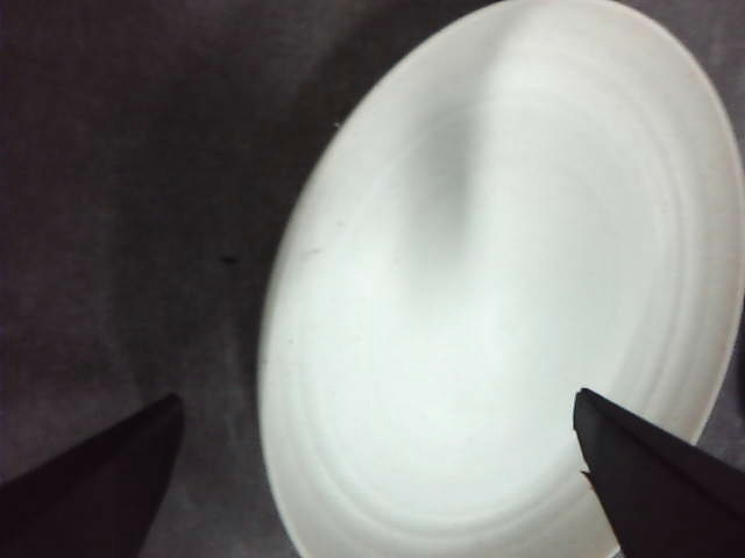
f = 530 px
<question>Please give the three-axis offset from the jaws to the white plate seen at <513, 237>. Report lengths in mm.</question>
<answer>right: 46 / up: 19 / forward: 77</answer>
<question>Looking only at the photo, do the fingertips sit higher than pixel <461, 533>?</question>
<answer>yes</answer>
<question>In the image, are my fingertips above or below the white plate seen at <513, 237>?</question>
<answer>below</answer>
